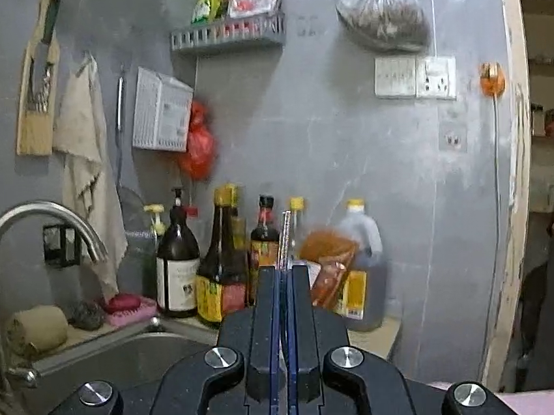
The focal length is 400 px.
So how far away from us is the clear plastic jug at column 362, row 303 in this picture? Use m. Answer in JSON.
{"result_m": 0.715}
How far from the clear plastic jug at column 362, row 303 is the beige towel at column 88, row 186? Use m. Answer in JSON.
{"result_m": 0.540}
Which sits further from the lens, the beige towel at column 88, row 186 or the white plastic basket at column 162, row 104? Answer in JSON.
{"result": "white plastic basket"}
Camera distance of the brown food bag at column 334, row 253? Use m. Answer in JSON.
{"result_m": 0.742}
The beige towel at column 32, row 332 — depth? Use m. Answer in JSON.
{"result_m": 0.500}
